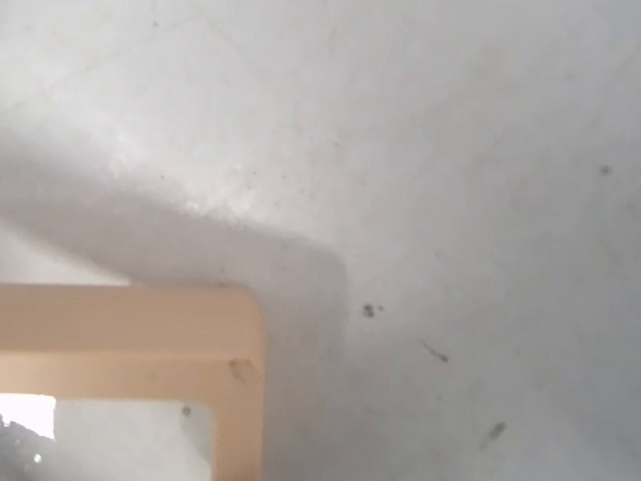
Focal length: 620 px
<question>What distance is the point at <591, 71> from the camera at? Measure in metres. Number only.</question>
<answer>0.080</answer>
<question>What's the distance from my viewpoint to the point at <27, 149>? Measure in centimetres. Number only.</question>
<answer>9.5</answer>
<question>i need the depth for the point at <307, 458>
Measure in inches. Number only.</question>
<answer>4.1</answer>
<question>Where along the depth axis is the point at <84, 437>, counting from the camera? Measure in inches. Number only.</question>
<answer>4.4</answer>
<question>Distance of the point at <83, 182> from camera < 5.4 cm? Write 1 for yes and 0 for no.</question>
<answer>0</answer>
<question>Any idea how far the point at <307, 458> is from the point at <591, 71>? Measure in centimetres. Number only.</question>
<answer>6.8</answer>
